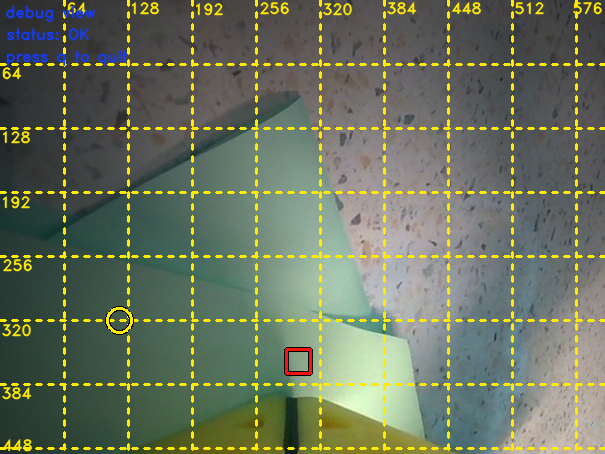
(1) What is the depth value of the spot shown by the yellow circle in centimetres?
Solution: The depth is 6.9 centimetres.
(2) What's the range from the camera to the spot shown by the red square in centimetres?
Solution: 9.4 centimetres, roughly.
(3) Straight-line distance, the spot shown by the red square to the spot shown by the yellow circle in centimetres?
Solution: It comes to 3.9 centimetres.
